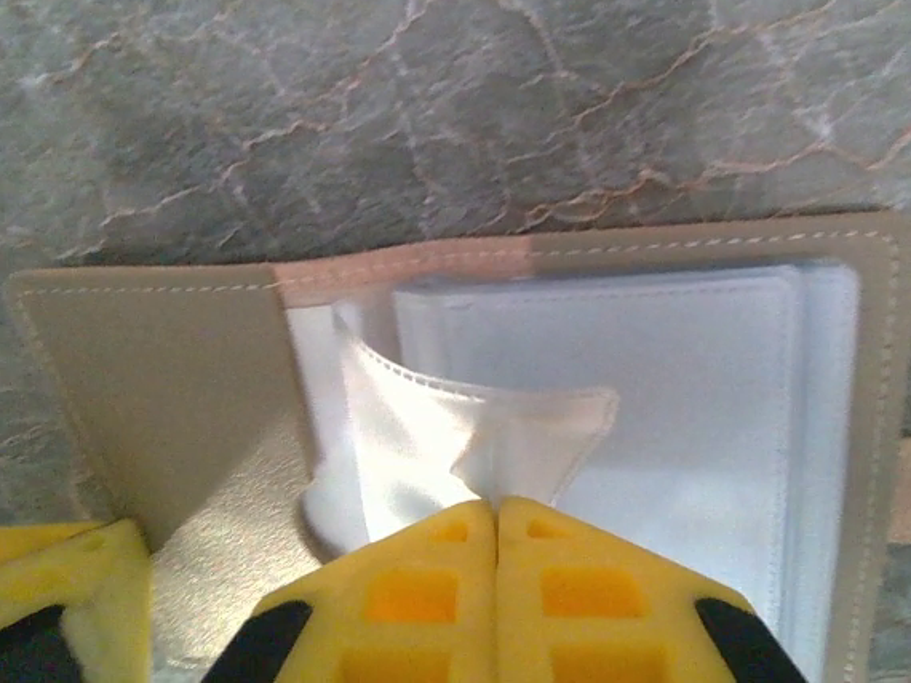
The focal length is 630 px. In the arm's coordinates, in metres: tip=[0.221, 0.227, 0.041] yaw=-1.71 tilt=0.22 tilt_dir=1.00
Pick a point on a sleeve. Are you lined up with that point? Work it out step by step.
Sleeve: at (462, 419)
Where the gripper would land: (524, 447)
Offset right in the image ≈ -0.012 m
Offset up in the image ≈ 0.003 m
Image right, in the arm's axes = (cos(yaw), sin(yaw)) = (cos(-1.71), sin(-1.71)) = (-0.139, -0.990)
Image up, in the arm's axes = (-sin(yaw), cos(yaw)) = (0.990, -0.139)
Move = offset right · image right + offset up · image up = -0.012 · (-0.139, -0.990) + 0.003 · (0.990, -0.139) = (0.005, 0.011) m
Target = tip + move = (0.221, 0.227) + (0.005, 0.011) = (0.226, 0.238) m
Length of the move = √(0.005² + 0.011²) = 0.012 m
Lined up (within 0.02 m)? 0.012 < 0.02, so yes
